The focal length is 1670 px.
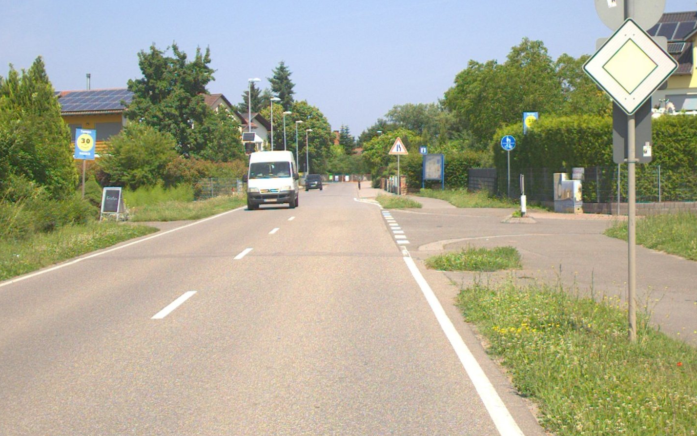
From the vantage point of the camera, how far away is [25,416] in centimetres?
1056

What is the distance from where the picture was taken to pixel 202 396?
11389 mm

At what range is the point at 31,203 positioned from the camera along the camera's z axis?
40.7m

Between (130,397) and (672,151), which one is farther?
(672,151)

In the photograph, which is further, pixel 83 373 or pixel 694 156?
pixel 694 156

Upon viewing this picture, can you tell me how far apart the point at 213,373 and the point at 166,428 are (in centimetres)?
277

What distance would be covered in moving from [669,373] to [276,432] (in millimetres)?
3844

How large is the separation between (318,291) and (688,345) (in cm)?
710

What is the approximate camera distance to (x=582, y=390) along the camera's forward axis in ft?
36.6

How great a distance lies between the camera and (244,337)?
1558 centimetres

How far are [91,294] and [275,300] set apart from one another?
2849 millimetres

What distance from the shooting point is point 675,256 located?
29562mm

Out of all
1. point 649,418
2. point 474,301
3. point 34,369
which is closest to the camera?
point 649,418

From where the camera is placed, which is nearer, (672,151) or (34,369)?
(34,369)

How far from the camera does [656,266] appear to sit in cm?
2705

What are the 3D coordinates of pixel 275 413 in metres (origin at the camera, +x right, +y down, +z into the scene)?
(-0.46, 1.23, 10.59)

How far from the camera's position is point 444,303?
19.6m

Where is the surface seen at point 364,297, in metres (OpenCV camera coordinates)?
(0.20, 0.96, 20.54)

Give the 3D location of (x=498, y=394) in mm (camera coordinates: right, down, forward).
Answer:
(1036, 1210, 11580)

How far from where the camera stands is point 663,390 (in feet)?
37.0

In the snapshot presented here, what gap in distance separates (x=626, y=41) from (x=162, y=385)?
16.1ft

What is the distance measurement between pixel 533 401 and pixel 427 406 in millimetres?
822

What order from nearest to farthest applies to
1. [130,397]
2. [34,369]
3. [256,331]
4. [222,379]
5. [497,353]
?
[130,397] < [222,379] < [34,369] < [497,353] < [256,331]
